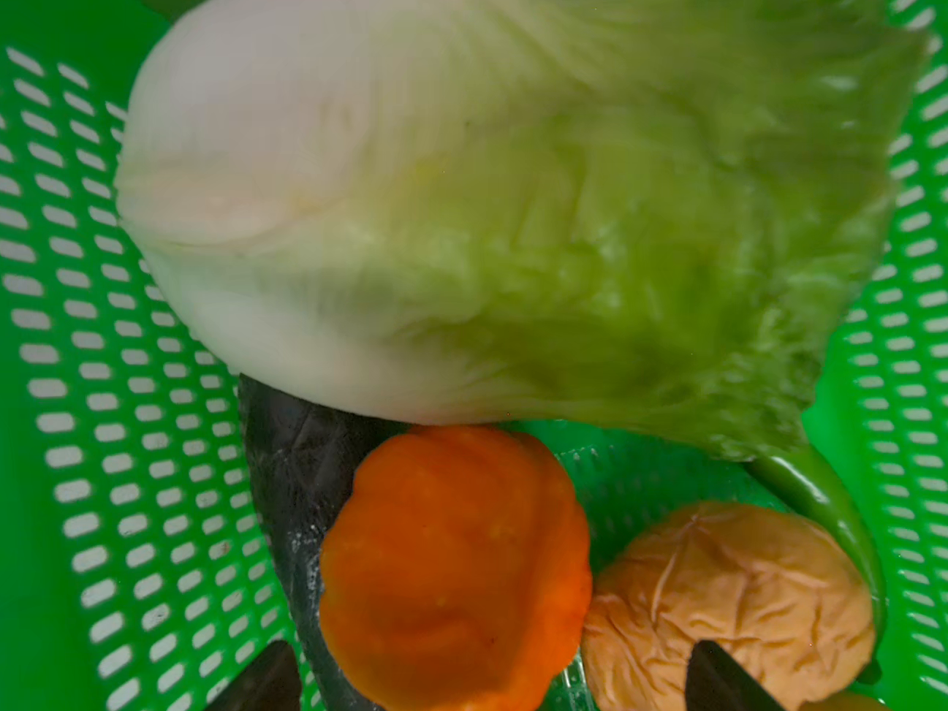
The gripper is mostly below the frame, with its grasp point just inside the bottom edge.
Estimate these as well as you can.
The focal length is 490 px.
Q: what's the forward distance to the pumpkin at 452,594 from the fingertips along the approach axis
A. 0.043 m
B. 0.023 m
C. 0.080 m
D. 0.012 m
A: B
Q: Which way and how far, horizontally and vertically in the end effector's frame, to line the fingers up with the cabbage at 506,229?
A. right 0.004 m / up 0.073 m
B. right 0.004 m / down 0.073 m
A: A
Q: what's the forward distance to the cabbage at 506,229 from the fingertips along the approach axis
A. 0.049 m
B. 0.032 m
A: B
